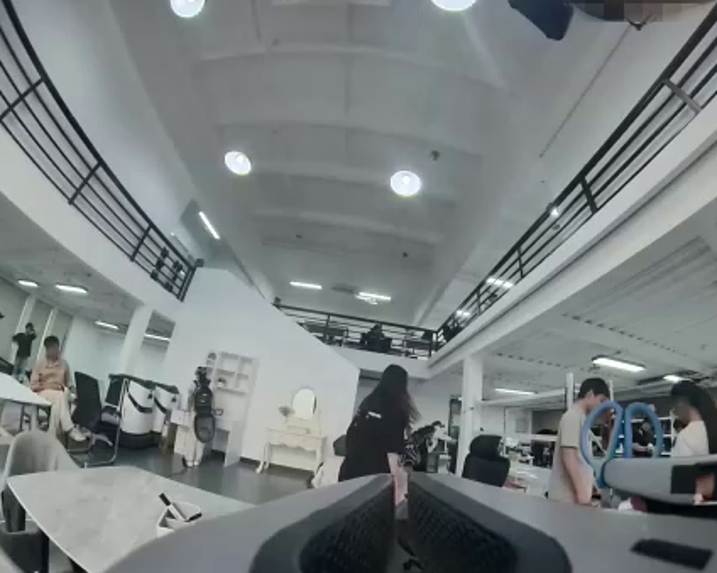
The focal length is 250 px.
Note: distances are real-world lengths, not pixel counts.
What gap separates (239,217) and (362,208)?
3.123 meters

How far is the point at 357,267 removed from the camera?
7.783 m

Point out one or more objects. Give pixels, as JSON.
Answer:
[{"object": "scissors", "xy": [626, 423]}]

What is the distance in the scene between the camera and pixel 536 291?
2231 millimetres

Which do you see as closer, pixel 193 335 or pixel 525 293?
pixel 525 293

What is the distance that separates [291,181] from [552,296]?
17.907 feet

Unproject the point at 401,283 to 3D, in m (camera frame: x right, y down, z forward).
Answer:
(1.339, -0.126, 7.947)

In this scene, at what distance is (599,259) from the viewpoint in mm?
1509

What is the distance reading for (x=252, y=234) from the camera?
23.278ft

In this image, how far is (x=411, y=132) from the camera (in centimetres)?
427.8

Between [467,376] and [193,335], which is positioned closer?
[467,376]

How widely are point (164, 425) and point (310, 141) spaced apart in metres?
5.533

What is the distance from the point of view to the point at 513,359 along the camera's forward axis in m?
3.826

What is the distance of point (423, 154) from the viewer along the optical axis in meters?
4.583

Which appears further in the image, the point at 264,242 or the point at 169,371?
the point at 264,242

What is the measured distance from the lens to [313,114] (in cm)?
428.4

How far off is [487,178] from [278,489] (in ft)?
20.387

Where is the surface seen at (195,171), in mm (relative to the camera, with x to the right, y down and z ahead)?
(-3241, -2383, 4707)
